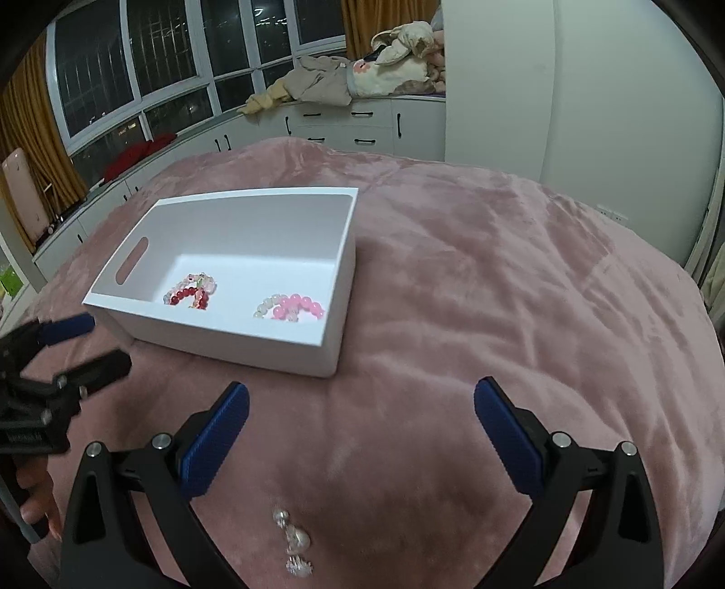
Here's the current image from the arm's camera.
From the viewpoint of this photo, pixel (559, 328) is 9 inches away.
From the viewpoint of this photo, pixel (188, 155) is 52 inches away.
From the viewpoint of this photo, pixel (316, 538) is 6 inches away.
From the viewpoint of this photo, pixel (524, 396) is 8 inches away.
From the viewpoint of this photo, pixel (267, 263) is 14 inches away.
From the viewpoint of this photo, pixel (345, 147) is 60 inches away.
